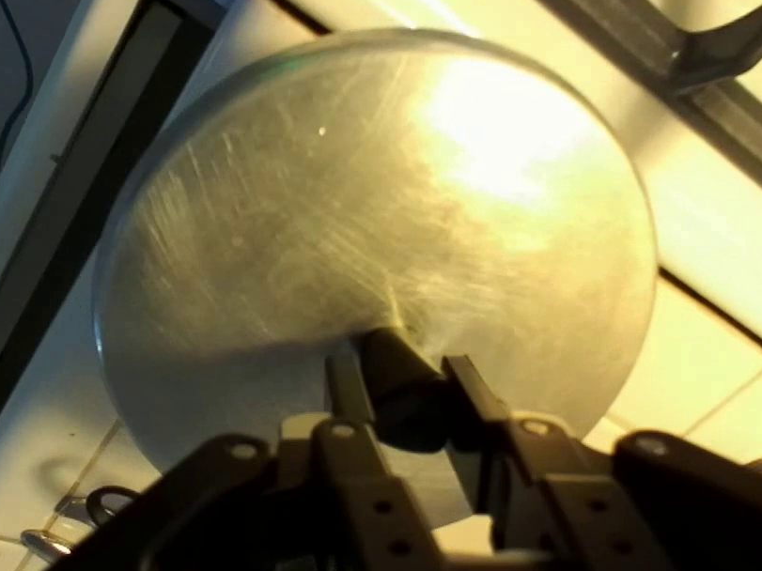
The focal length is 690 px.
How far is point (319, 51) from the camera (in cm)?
15.0
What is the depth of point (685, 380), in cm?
29.9
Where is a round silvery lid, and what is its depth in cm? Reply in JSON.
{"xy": [374, 249], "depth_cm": 17.0}
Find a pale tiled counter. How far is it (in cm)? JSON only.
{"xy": [698, 370], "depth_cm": 29.6}
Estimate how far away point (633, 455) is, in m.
0.118
